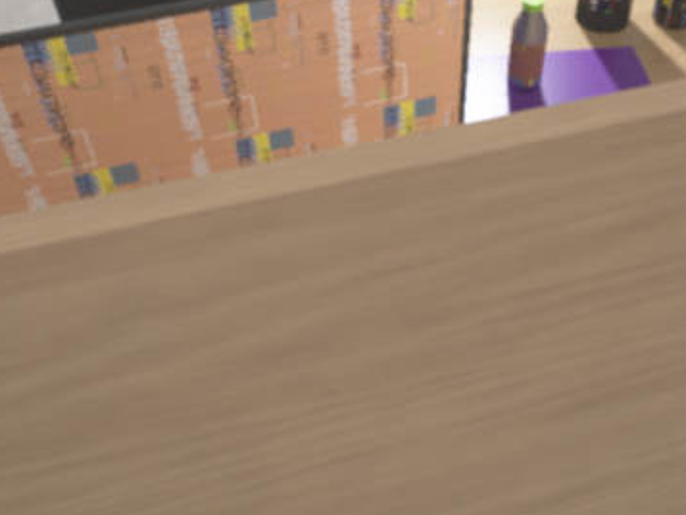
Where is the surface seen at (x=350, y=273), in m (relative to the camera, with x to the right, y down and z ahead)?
(0.004, 0.007, 0.385)

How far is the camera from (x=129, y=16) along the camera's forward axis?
723 millimetres

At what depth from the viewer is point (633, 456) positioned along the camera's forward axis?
621 millimetres

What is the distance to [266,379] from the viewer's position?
1.407ft

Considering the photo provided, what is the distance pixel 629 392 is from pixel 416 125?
0.44 meters

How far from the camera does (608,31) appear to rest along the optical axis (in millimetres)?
1327

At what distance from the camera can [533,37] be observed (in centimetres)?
116.6

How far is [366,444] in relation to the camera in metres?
0.50

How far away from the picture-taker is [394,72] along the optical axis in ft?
2.76

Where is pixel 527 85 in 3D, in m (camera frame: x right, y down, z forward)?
(0.270, -0.251, 1.229)

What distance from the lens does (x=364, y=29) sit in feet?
2.61

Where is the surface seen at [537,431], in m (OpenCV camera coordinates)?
(0.125, 0.112, 0.549)

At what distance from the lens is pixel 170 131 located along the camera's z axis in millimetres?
821
